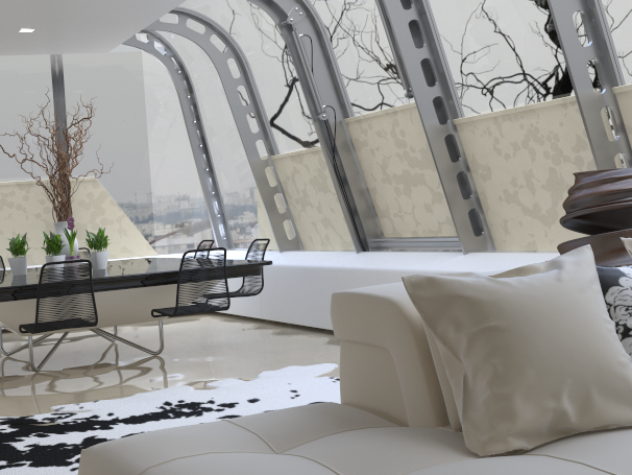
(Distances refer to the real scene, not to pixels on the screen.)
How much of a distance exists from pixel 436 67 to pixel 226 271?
2233 millimetres

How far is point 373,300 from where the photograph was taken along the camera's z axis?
9.78 feet

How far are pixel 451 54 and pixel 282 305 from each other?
3398 millimetres

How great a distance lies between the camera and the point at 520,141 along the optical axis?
21.0ft

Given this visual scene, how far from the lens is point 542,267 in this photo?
109 inches

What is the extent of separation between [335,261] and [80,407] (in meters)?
3.20

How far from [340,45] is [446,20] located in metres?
1.45

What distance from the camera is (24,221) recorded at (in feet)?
35.2

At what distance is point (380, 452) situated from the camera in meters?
2.44

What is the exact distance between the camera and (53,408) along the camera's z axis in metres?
5.78

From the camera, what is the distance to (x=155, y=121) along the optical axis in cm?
1088

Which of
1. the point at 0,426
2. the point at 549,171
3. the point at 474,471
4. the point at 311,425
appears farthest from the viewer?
the point at 549,171

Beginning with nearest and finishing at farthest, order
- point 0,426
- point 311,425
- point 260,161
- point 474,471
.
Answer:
1. point 474,471
2. point 311,425
3. point 0,426
4. point 260,161

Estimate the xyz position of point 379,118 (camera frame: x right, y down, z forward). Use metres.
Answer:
(0.53, -0.99, 7.72)

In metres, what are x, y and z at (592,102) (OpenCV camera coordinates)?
(1.65, -0.80, 5.55)

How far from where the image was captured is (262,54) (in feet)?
29.9

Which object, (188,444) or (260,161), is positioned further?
(260,161)

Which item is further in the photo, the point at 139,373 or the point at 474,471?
the point at 139,373

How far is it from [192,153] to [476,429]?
9.00 meters

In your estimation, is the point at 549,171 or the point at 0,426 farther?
the point at 549,171

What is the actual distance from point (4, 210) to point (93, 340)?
7.99ft

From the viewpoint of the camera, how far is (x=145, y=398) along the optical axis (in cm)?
592

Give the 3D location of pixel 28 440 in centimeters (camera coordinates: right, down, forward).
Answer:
(-154, 109, 495)
